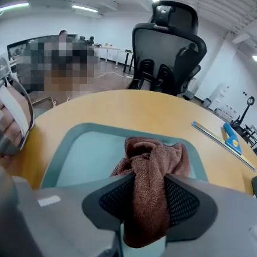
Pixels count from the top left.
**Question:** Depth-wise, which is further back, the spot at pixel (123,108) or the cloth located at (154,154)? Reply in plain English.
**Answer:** It's the spot at pixel (123,108).

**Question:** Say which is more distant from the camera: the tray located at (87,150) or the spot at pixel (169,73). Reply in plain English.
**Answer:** The spot at pixel (169,73) is deeper.

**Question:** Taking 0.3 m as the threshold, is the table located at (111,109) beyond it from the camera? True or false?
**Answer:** false

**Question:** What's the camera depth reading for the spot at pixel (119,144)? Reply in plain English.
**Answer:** Maybe 0.161 m.

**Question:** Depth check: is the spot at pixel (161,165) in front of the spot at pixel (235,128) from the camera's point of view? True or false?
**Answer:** true

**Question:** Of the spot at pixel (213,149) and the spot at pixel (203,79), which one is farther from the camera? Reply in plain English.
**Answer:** The more distant is the spot at pixel (203,79).

